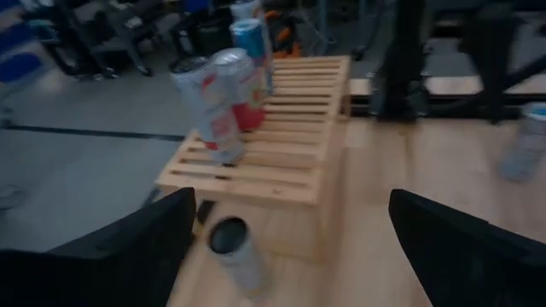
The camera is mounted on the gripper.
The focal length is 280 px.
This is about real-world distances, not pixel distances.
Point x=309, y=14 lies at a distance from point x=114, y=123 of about 271 cm.
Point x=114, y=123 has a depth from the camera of 274 cm.
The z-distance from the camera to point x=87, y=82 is 375 cm.
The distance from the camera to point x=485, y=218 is 45 cm.
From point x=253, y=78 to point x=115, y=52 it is 420 cm.
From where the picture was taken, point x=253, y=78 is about 42 cm away.
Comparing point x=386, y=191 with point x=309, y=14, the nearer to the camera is point x=386, y=191.
